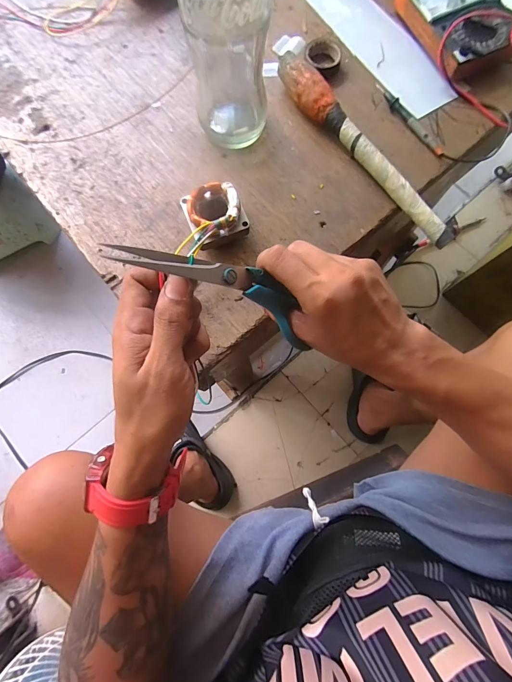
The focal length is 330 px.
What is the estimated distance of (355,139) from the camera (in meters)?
0.374

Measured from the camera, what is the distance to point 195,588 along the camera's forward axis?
0.341 m

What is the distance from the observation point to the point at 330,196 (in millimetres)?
383

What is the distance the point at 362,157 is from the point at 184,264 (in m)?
0.284

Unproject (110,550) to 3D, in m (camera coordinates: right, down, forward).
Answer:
(-0.104, 0.150, 0.235)

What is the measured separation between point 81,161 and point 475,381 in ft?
1.577

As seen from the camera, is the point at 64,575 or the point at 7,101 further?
the point at 7,101

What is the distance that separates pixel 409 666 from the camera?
0.220 metres

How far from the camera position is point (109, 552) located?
236 millimetres

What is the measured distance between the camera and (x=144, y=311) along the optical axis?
21.9 cm

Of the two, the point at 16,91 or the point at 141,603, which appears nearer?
the point at 141,603

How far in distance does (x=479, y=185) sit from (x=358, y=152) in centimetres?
98.2

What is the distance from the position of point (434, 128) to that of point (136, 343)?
17.45 inches

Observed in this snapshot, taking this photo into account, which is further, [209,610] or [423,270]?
[423,270]

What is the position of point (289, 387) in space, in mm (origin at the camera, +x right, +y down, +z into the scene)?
(86, 116, 823)

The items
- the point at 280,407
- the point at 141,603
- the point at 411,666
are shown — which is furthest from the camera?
the point at 280,407

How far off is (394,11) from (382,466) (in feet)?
2.185

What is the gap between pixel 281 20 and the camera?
1.453 ft

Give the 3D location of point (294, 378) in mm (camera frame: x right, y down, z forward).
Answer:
(98, 94, 828)

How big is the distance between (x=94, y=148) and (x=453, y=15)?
471 mm

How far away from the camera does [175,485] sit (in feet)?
0.825

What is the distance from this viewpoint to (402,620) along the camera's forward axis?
24.9 centimetres

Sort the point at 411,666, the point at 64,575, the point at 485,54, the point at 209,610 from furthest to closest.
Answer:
the point at 485,54, the point at 209,610, the point at 64,575, the point at 411,666
